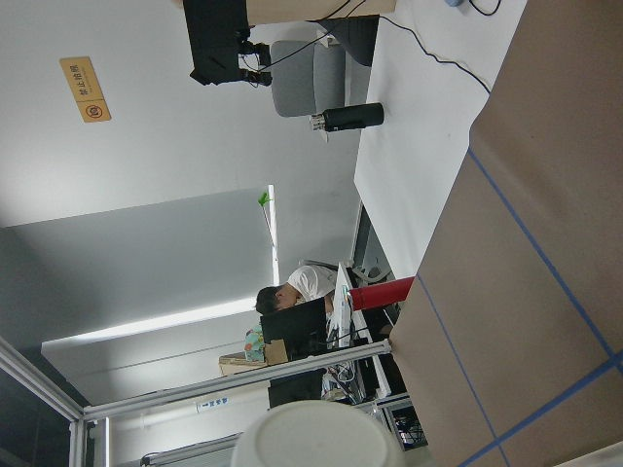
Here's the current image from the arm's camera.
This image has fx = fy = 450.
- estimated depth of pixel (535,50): 0.590m
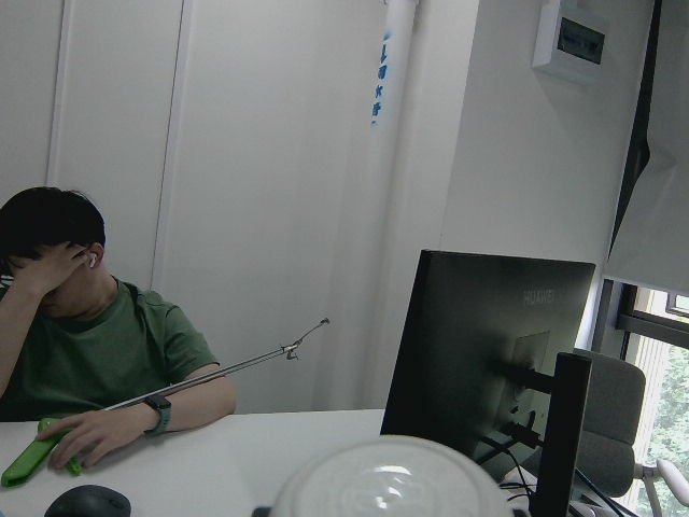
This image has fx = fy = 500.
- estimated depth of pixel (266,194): 2.289m
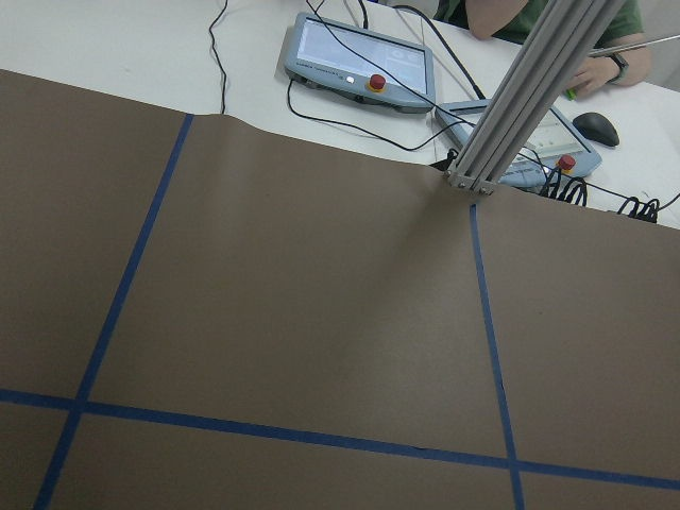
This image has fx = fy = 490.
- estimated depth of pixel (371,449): 0.452m
